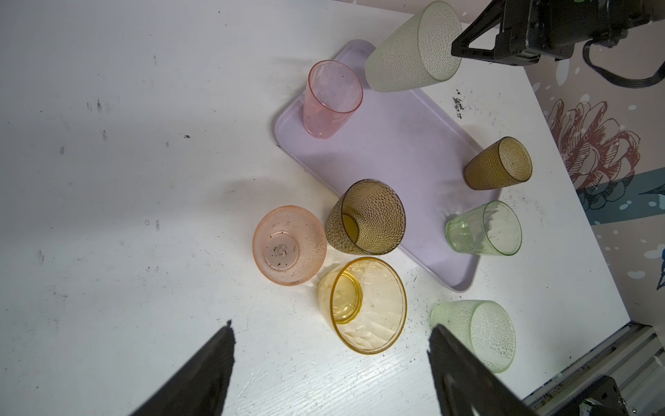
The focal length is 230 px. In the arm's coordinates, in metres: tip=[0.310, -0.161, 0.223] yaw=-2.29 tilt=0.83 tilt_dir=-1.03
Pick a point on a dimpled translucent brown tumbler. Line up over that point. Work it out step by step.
Dimpled translucent brown tumbler: at (499, 168)
Where the gripper would land: (273, 302)
Gap right in the picture ≈ 0.324 m
Gap up in the picture ≈ 0.178 m
Picture right, in the arm's axes = (cos(yaw), sin(yaw)) = (cos(-2.29), sin(-2.29)) = (-0.659, -0.752)
Picture up, in the arm's axes = (-sin(yaw), cos(yaw)) = (0.752, -0.659)
Move = gap right × picture right + gap up × picture up = 0.324 × (-0.659, -0.752) + 0.178 × (0.752, -0.659) = (-0.080, -0.361) m
Goal = tip + move = (0.310, -0.161) + (-0.080, -0.361) = (0.230, -0.522) m
Distance to move = √((-0.080)² + (-0.361)²) = 0.370 m
Already lined up (within 0.02 m)? 0.370 ≥ 0.02, so no
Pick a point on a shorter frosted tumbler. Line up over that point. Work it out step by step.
Shorter frosted tumbler: at (479, 322)
Where the gripper would land: (273, 302)
Gap right in the picture ≈ 0.244 m
Gap up in the picture ≈ -0.025 m
Picture right, in the arm's axes = (cos(yaw), sin(yaw)) = (cos(-2.29), sin(-2.29)) = (-0.659, -0.752)
Picture up, in the arm's axes = (-sin(yaw), cos(yaw)) = (0.752, -0.659)
Move = gap right × picture right + gap up × picture up = 0.244 × (-0.659, -0.752) + (-0.025) × (0.752, -0.659) = (-0.180, -0.167) m
Goal = tip + move = (0.310, -0.161) + (-0.180, -0.167) = (0.130, -0.328) m
Distance to move = √((-0.180)² + (-0.167)²) = 0.246 m
Already lined up (within 0.02 m)? 0.246 ≥ 0.02, so no
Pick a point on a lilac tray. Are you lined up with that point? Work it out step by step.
Lilac tray: at (400, 143)
Where the gripper would land: (273, 302)
Gap right in the picture ≈ 0.201 m
Gap up in the picture ≈ 0.237 m
Picture right, in the arm's axes = (cos(yaw), sin(yaw)) = (cos(-2.29), sin(-2.29)) = (-0.659, -0.752)
Picture up, in the arm's axes = (-sin(yaw), cos(yaw)) = (0.752, -0.659)
Move = gap right × picture right + gap up × picture up = 0.201 × (-0.659, -0.752) + 0.237 × (0.752, -0.659) = (0.046, -0.307) m
Goal = tip + move = (0.310, -0.161) + (0.046, -0.307) = (0.356, -0.468) m
Distance to move = √(0.046² + (-0.307)²) = 0.310 m
Lined up (within 0.02 m)? 0.310 ≥ 0.02, so no
